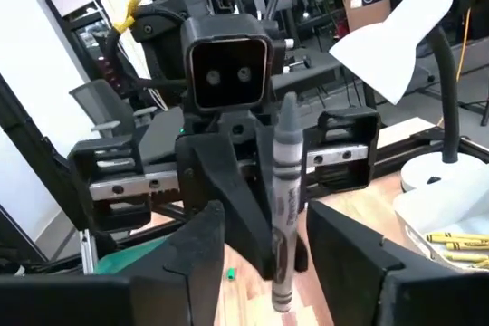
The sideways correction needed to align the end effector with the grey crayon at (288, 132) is 0.3 cm to the right.
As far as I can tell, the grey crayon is 8.6 cm from the camera.
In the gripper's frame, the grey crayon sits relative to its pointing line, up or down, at 3.4 cm up.
